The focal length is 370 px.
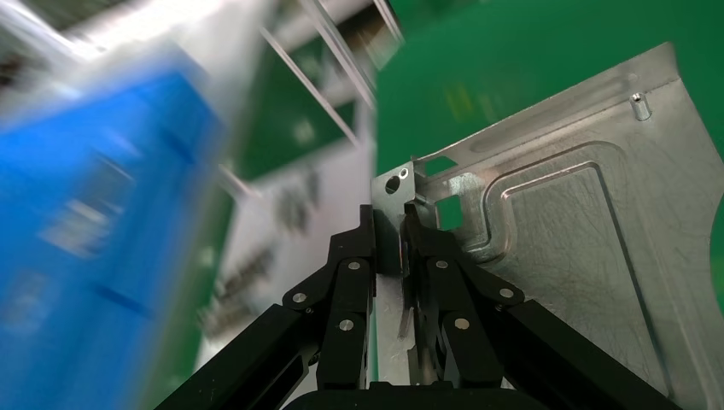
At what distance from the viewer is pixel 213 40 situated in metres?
0.467

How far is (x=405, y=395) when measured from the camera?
0.237 feet

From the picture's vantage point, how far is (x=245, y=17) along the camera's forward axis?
1.488ft
